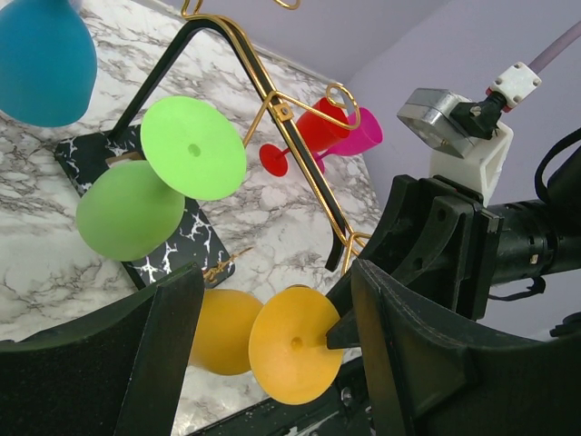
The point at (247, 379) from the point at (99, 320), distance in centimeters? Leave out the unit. 47.3
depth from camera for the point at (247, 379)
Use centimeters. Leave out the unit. 51.2
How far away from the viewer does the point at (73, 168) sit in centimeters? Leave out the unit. 43.6
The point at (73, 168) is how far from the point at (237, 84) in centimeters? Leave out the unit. 40.9
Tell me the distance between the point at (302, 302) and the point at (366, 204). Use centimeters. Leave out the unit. 70.6
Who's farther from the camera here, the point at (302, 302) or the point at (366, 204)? point at (366, 204)
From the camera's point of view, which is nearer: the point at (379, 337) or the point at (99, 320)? point at (99, 320)
